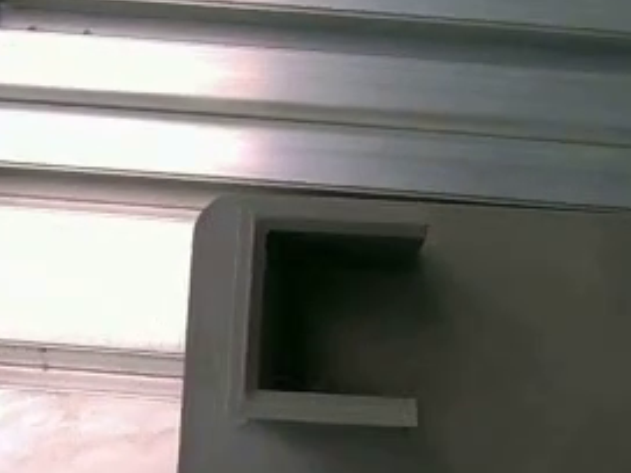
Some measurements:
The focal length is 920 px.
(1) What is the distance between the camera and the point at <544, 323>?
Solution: 19.7 cm
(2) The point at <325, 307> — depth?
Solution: 19.9 cm
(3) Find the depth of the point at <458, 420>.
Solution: 19.3 cm
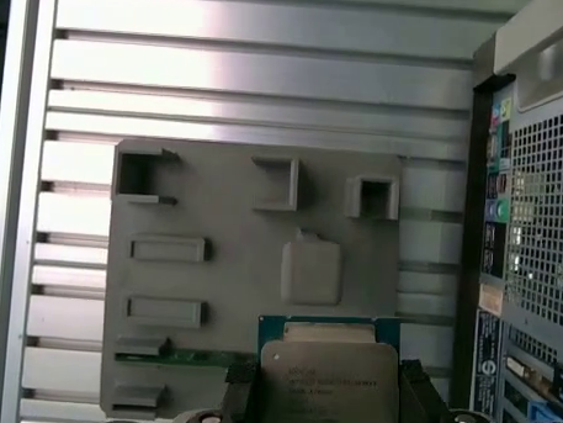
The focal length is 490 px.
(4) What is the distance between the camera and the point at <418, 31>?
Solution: 37.3 cm
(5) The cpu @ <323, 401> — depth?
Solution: 15.2 cm
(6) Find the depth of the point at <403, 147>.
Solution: 37.5 cm
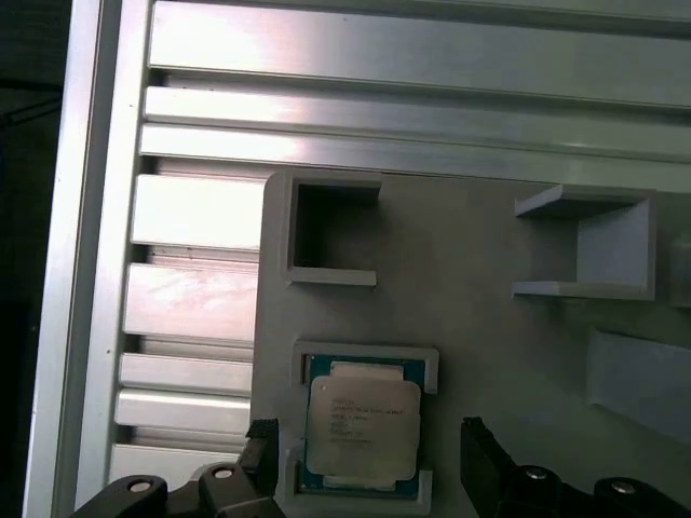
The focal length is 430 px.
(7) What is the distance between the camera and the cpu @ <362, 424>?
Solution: 16.5 cm
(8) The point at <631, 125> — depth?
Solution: 19.1 cm
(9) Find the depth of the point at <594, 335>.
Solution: 18.0 cm
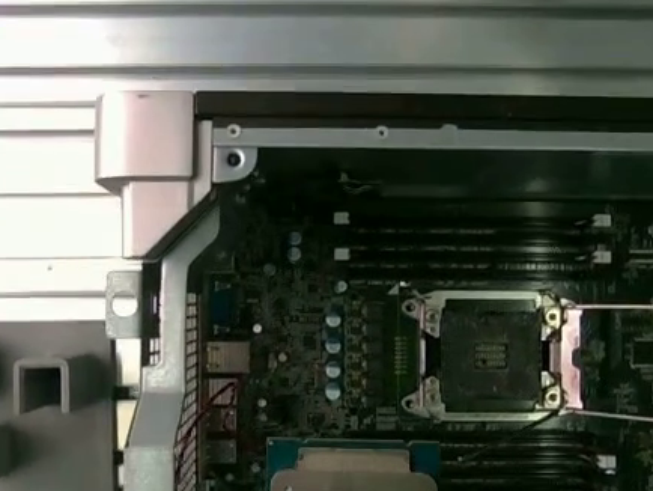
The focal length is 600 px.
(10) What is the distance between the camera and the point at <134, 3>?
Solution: 38.5 cm
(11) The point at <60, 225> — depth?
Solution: 36.9 cm
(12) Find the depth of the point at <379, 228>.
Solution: 34.8 cm
